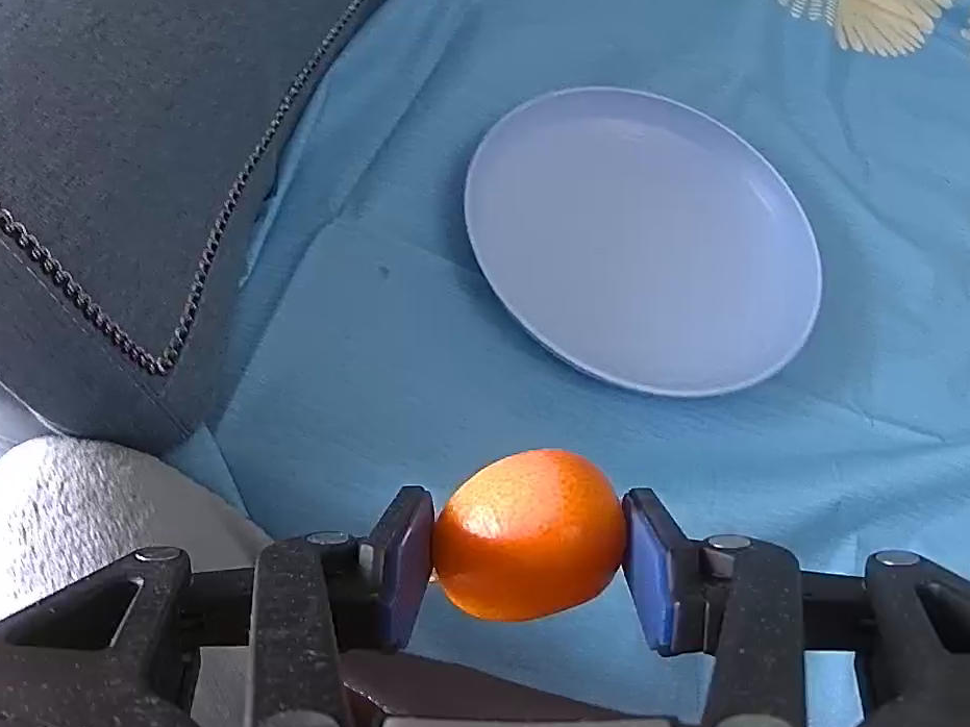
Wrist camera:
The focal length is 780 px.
- As seen in the frame, should the mandarin be carried up or down to reach the plate at (643,242)?
= up
- Looking at the plate at (643,242), would the mandarin have to come closer to the camera or go farther from it to end up there?
= farther
- answer left or right: which way must the plate at (643,242) move to be horizontally centred in the image?
= left
- Does the plate at (643,242) span less than 30 centimetres in width?
= Yes
